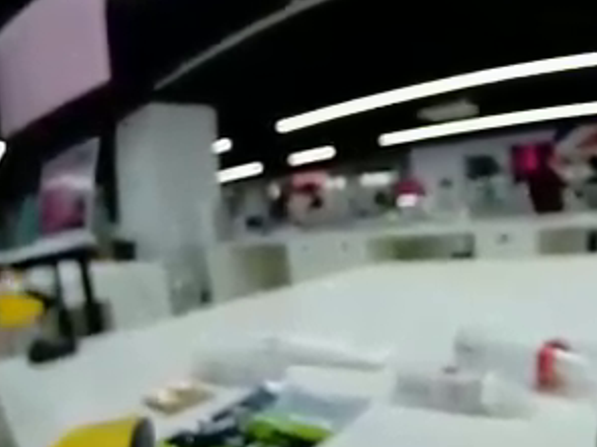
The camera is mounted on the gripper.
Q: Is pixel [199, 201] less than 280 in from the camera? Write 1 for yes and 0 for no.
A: 1
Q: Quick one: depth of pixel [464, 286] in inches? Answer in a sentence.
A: The camera is 33.6 in from pixel [464, 286].
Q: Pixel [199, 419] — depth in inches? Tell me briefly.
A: Approximately 14.7 in.
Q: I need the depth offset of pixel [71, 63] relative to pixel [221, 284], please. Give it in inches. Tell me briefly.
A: -116.2 in, approximately.
